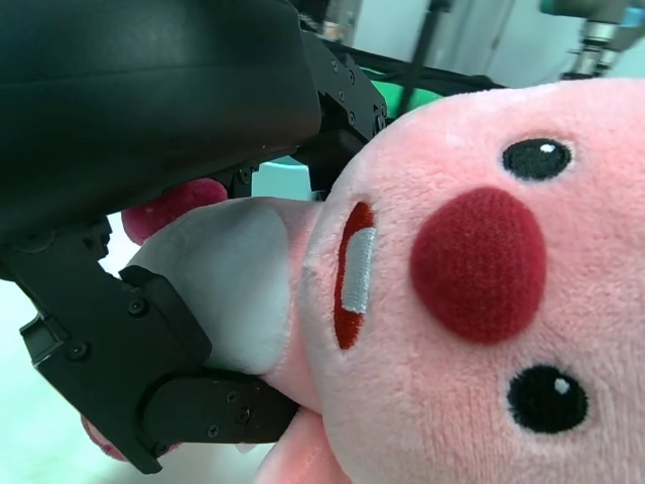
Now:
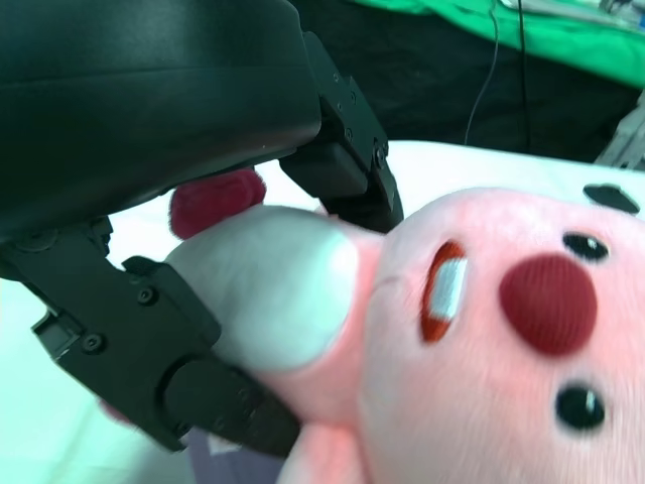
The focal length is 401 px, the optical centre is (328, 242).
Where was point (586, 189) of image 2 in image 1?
out of view
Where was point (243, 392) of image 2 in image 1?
on the gripper
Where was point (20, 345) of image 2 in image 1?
hidden
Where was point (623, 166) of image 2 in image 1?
out of view
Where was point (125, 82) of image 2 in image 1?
on the gripper
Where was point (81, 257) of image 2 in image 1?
on the gripper
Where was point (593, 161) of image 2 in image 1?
out of view
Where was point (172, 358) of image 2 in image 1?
on the gripper
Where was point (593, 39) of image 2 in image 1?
out of view
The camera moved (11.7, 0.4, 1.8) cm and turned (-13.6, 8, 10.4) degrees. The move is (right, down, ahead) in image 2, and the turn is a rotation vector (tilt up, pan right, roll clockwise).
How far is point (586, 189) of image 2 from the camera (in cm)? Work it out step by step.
In image 1: out of view, so can't triangulate
Depth by eye ≈ 44.7 cm
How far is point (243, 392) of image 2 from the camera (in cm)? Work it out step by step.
In image 1: it moves with the camera, so can't triangulate
Depth by eye ≈ 8.9 cm
